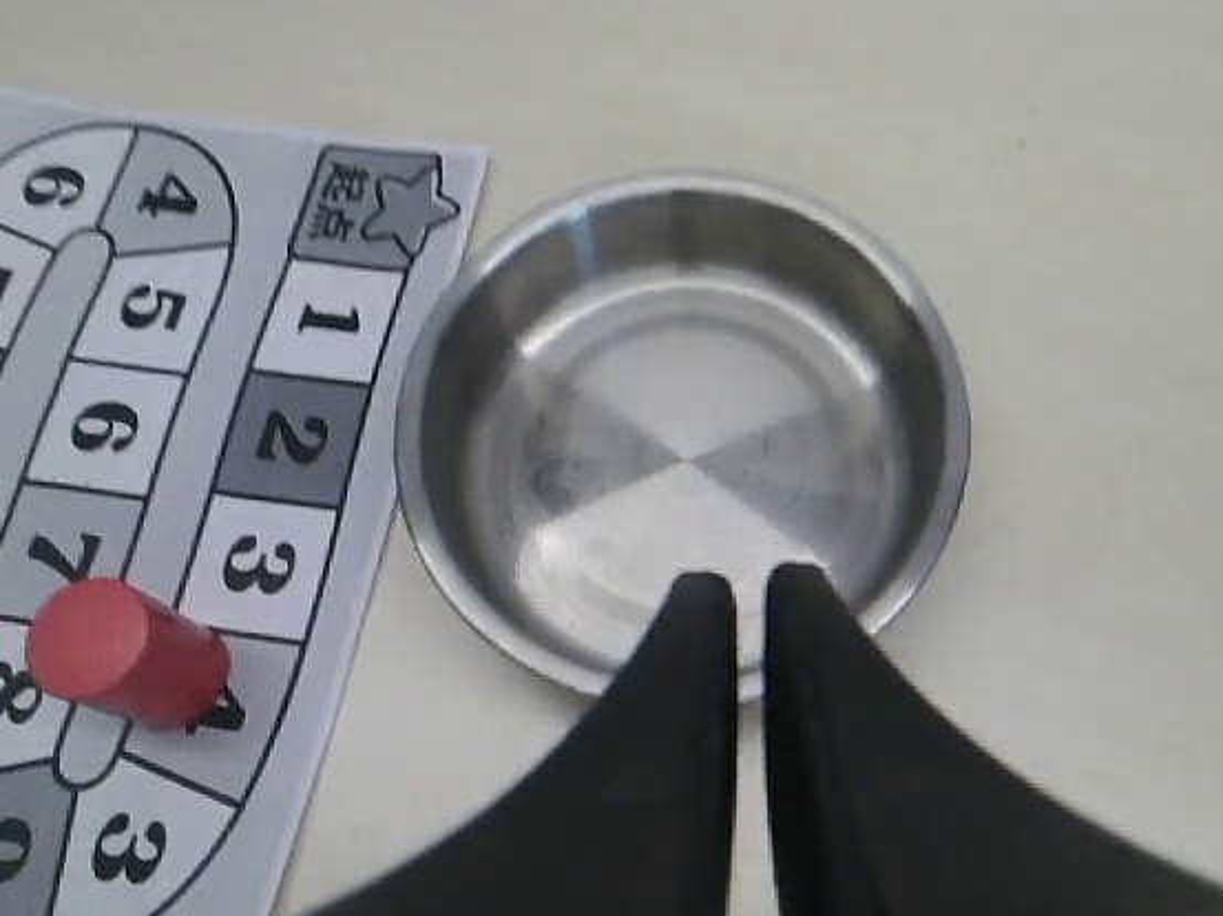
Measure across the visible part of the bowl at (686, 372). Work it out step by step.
Real size ≈ 17.8 cm
Opposite edges: (396, 427), (969, 443)
Size in the image = √((969 - 396)² + (443 - 427)²) = 573 px
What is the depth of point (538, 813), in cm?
6.9
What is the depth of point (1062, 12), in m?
0.461
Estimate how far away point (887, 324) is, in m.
0.373
